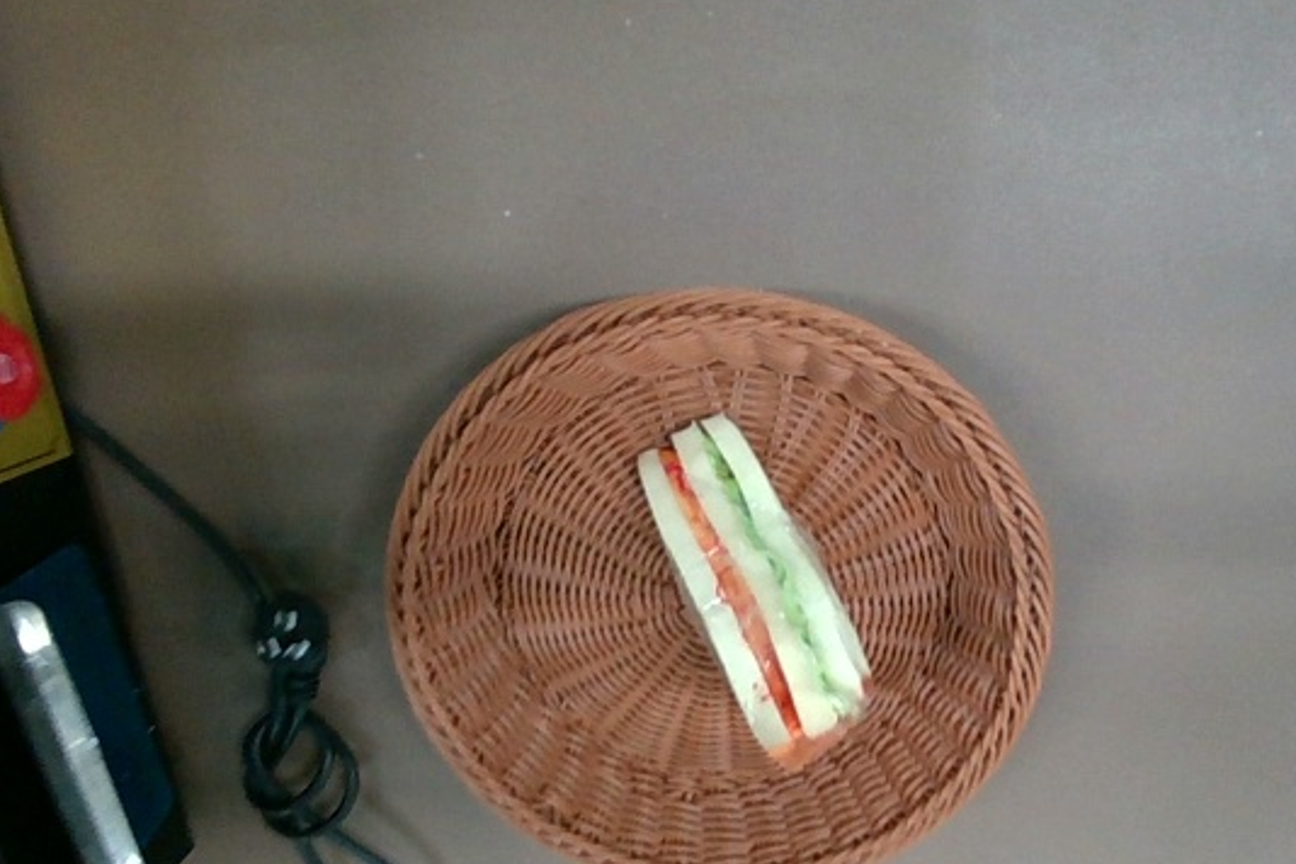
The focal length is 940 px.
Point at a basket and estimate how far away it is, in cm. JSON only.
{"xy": [925, 775], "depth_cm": 45.7}
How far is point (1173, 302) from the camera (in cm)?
41.0
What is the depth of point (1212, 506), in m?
0.45
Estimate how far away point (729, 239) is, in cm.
40.5
